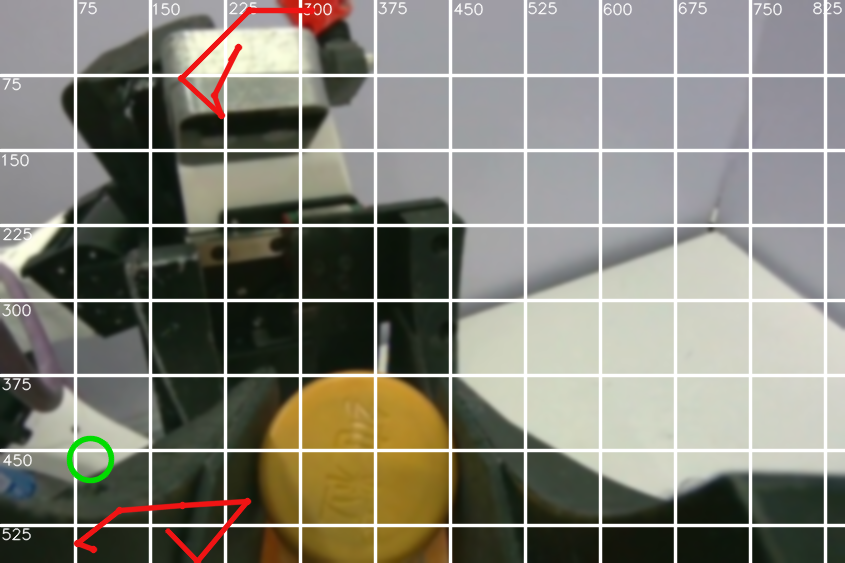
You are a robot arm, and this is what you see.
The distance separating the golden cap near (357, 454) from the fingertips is 3.7cm.
